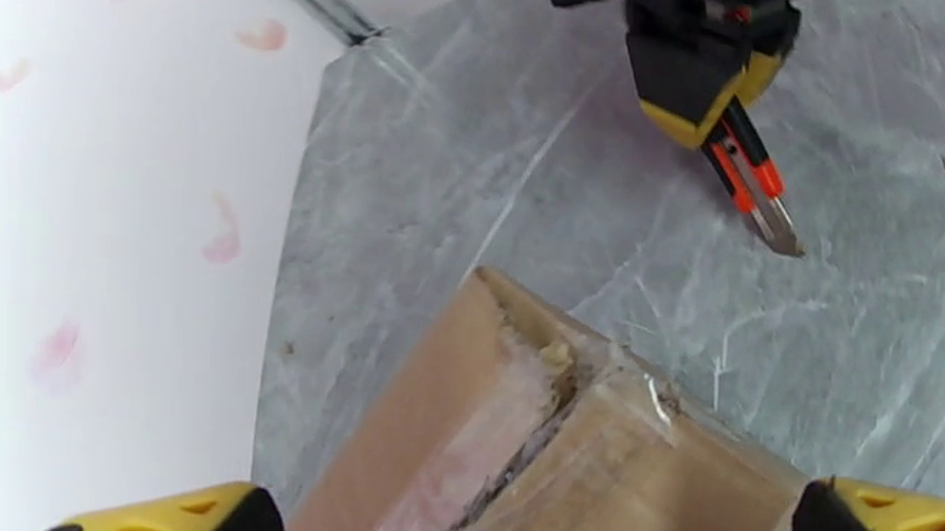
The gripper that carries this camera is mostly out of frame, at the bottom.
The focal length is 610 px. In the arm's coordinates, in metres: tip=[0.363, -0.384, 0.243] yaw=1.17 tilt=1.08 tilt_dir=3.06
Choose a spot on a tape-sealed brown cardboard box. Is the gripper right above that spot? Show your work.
Tape-sealed brown cardboard box: at (532, 492)
Where the gripper would land: (680, 521)
Gap right in the picture ≈ -0.040 m
Gap up in the picture ≈ 0.010 m
Picture right, in the arm's axes = (cos(yaw), sin(yaw)) = (cos(1.17), sin(1.17)) = (0.390, 0.921)
Picture up, in the arm's axes = (-sin(yaw), cos(yaw)) = (-0.921, 0.390)
Move = gap right · picture right + gap up · picture up = -0.040 · (0.390, 0.921) + 0.010 · (-0.921, 0.390) = (-0.025, -0.033) m
Target = tip + move = (0.363, -0.384) + (-0.025, -0.033) = (0.338, -0.417) m
Length of the move = √((-0.025)² + (-0.033)²) = 0.041 m
Lined up (within 0.02 m)? 0.041 ≥ 0.02, so no
